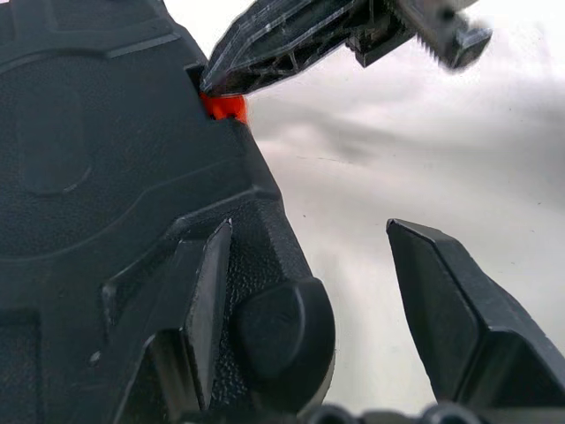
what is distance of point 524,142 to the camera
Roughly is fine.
20 centimeters
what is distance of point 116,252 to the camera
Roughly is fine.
11 centimeters
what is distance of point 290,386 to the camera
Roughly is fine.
8 centimeters
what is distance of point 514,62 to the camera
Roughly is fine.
24 centimeters
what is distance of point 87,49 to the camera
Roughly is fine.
15 centimeters
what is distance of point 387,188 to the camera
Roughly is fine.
18 centimeters
